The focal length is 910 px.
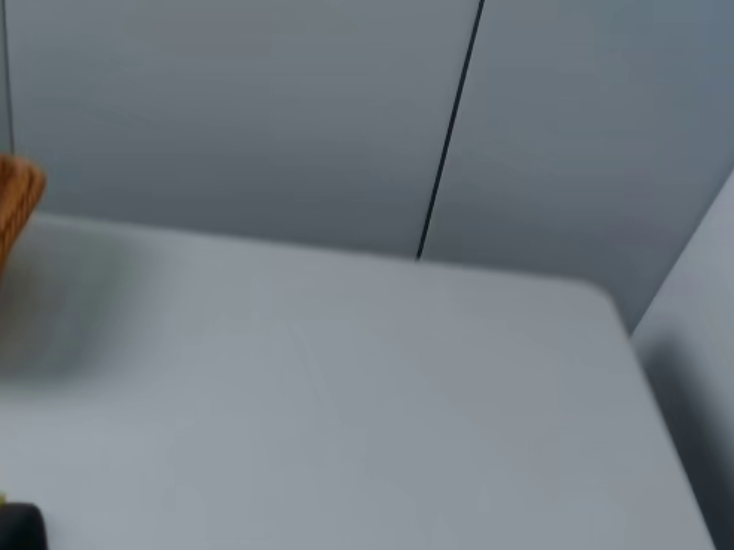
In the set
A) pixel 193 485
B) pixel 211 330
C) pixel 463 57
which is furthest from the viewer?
pixel 463 57

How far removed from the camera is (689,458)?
2.579 feet

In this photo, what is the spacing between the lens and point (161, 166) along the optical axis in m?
0.824

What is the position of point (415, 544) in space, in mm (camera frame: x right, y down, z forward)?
(29, 160, 536)

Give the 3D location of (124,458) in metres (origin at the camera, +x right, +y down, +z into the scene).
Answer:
(-0.147, 0.111, 0.551)

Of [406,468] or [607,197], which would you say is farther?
[607,197]

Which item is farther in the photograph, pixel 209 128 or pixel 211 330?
pixel 209 128

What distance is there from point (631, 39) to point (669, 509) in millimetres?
378

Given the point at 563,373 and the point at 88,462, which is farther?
the point at 563,373

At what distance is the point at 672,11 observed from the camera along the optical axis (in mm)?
734

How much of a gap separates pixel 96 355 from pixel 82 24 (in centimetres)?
29.0

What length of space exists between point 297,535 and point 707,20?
20.45 inches

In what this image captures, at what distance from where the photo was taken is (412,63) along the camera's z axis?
2.508ft

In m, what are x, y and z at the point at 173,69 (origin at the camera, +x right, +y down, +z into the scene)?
(-0.162, -0.172, 0.771)

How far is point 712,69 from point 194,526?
1.816 feet

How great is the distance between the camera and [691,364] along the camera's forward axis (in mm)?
819

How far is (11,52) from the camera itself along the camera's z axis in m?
0.762

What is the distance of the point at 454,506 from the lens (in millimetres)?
566

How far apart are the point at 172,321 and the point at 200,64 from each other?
23.4cm

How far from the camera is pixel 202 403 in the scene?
60.0 cm

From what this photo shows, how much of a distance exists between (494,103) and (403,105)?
0.256ft

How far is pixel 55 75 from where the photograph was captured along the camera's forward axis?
77.4cm

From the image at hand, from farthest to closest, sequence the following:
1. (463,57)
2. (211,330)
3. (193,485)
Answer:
(463,57), (211,330), (193,485)
